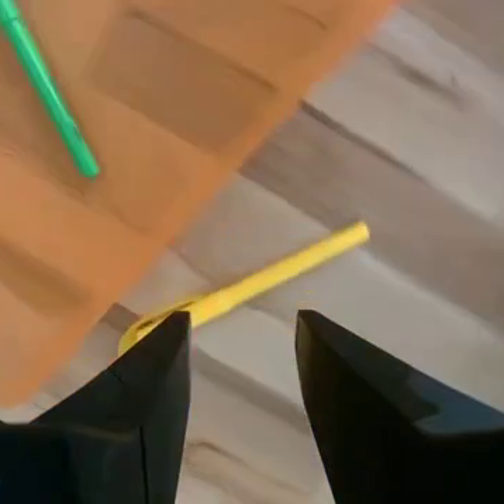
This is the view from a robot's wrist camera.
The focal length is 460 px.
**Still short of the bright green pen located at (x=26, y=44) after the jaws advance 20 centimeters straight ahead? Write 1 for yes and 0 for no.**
0

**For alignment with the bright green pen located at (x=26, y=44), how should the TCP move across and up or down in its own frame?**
left by 9.3 centimeters and up by 7.1 centimeters

